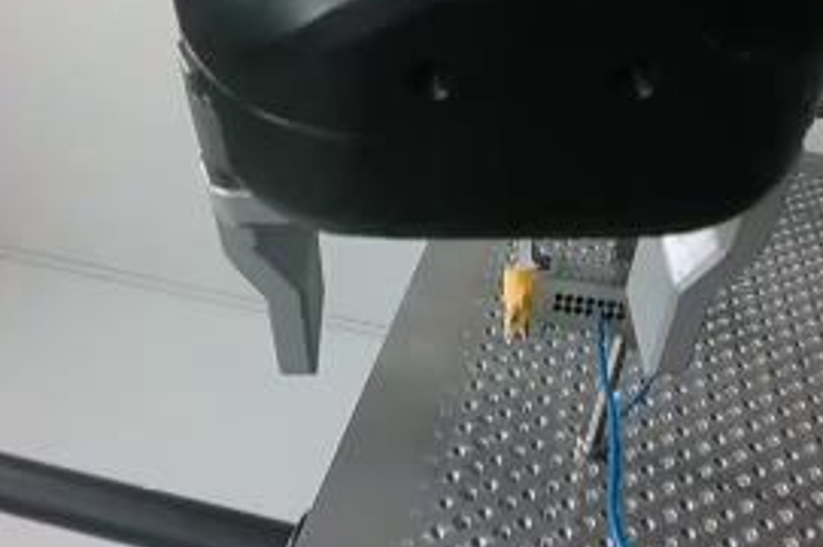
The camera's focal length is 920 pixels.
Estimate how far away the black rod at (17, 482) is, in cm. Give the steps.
True size ~ 2.7 cm
Opposite edges: (10, 512), (24, 459)
Apparent size = sqrt((24 - 10)**2 + (512 - 459)**2) = 55 px
Depth = focal length * true size / apparent size = 920 * 2.7 / 55 = 45.2 cm
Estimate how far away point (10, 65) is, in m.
1.590
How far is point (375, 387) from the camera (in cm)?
53.2
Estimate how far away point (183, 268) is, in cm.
173.7
